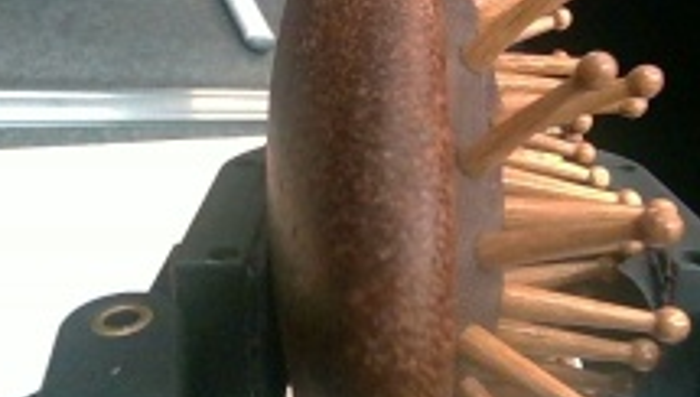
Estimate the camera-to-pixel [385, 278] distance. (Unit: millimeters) 68
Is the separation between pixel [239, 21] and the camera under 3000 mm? yes
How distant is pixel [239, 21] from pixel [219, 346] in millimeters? 1516
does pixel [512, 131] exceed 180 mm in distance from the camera no
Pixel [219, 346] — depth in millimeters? 81
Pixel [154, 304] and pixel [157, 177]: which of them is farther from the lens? pixel [157, 177]
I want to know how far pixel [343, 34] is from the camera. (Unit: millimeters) 73
